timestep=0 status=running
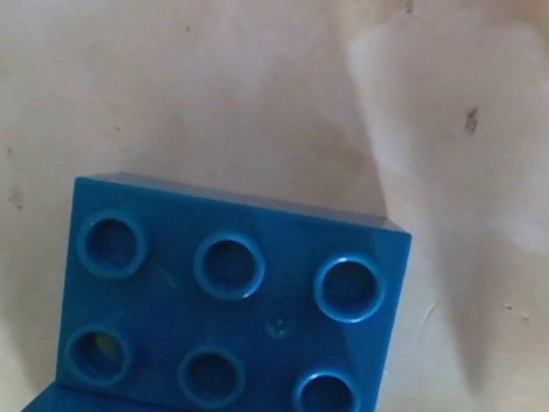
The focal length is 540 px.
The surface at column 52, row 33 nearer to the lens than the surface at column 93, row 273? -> no
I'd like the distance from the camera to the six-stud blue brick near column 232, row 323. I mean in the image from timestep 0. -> It's 7.4 cm away.
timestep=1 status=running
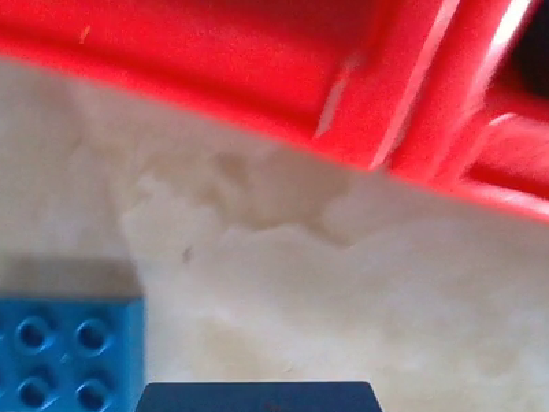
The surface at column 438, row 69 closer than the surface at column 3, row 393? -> yes
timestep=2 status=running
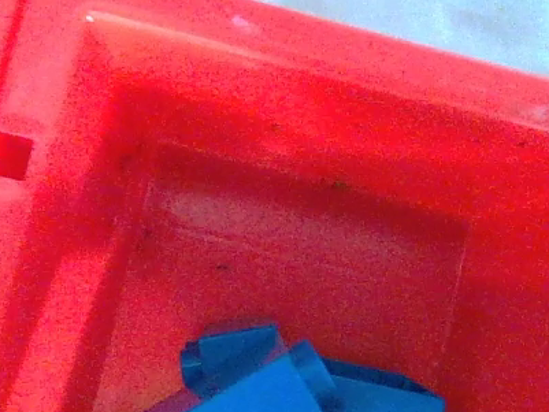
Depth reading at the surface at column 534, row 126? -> The surface at column 534, row 126 sits about 9.0 cm away.
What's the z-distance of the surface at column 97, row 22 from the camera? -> Maybe 8.8 cm.
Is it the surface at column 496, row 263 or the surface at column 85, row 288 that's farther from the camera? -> Probably the surface at column 496, row 263.
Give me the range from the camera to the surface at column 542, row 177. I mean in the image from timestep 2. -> It's roughly 11.2 cm from the lens.
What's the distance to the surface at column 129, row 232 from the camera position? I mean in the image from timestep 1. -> It's 16.0 cm away.
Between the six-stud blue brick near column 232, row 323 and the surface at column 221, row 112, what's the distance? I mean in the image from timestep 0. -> I'd say 3.7 cm.
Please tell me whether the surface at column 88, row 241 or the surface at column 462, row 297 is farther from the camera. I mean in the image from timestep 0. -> The surface at column 462, row 297 is deeper.
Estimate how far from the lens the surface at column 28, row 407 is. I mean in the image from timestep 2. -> Estimated at 10.3 cm.
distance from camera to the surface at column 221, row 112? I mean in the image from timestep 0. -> It's 9.2 cm away.
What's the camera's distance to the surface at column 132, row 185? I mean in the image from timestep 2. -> 14.8 cm, roughly.
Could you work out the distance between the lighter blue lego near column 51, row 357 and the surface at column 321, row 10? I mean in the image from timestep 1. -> About 12.1 cm, straight-line.
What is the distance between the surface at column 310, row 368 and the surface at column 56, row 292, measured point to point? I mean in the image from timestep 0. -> Somewhere around 5.1 cm.
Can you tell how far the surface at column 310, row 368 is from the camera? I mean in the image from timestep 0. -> Around 7.2 cm.
